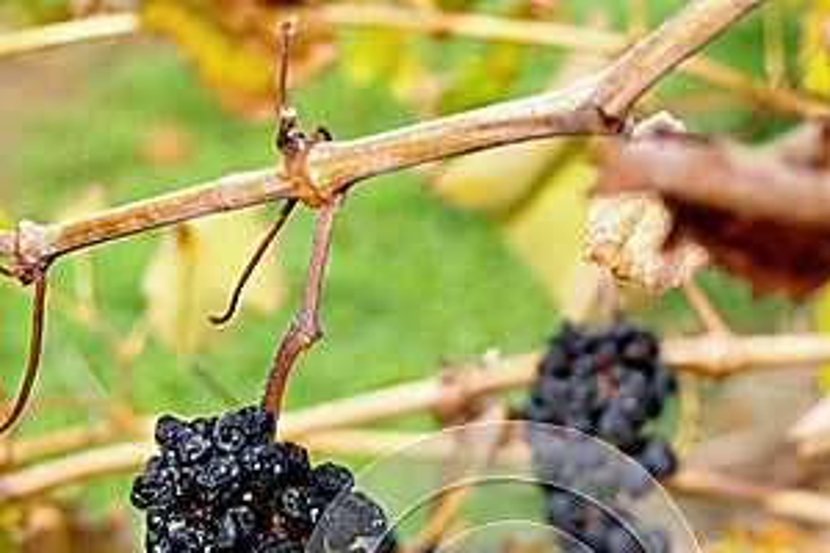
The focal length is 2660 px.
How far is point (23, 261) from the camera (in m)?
0.715
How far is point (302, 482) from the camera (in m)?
0.715
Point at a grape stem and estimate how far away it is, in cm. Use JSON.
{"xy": [305, 311], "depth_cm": 69.6}
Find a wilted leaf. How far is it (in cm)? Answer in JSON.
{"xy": [787, 200], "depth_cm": 61.3}
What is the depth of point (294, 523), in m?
0.715
